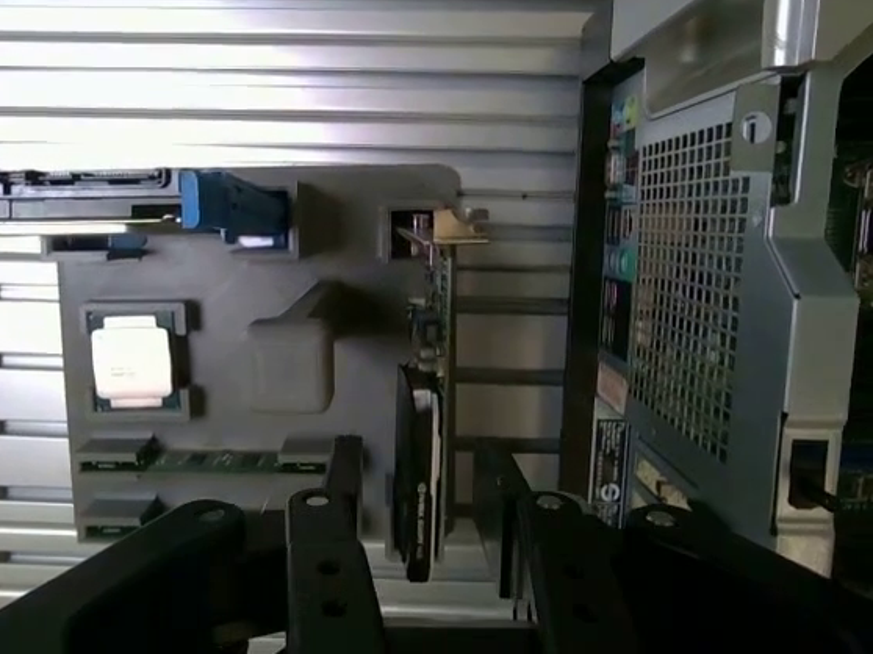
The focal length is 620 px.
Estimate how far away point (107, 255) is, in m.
0.298
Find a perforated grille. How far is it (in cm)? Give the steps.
Position in the image: (693, 207)
Edges: (683, 433), (696, 132)
Span in the image = sqrt((696 - 683)^2 + (433 - 132)^2) = 301 px
Actual span: about 11.1 cm
Depth = focal length * actual span / span in the image = 620 * 11.1 / 301 = 22.9 cm
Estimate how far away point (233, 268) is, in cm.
33.4
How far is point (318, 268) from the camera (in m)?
0.332
